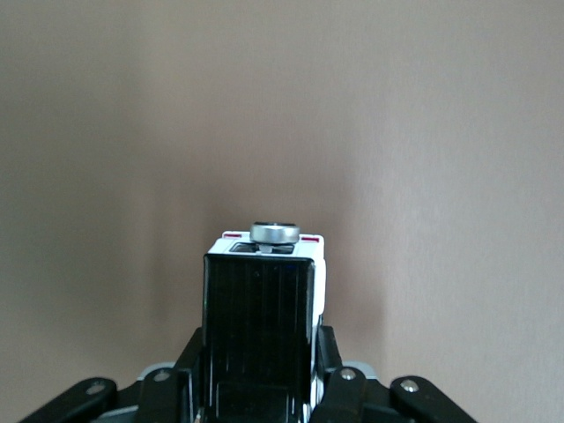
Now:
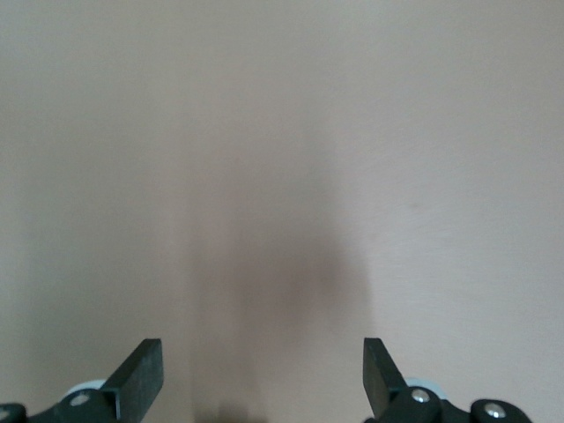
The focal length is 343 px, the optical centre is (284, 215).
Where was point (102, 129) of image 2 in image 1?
out of view
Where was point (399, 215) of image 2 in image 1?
out of view
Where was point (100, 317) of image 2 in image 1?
[91, 72]
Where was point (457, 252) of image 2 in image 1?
out of view
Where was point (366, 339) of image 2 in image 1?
on the gripper
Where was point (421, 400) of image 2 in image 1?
on the gripper
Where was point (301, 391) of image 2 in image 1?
[364, 178]
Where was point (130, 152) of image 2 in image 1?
out of view
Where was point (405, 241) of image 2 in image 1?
out of view
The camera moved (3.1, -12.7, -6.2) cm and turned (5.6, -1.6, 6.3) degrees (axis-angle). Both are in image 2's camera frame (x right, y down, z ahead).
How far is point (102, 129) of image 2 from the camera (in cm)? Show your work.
In image 1: out of view, so can't triangulate
Estimated depth ≈ 26.9 cm
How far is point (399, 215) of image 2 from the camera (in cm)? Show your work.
In image 1: out of view, so can't triangulate
Estimated depth ≈ 22.9 cm
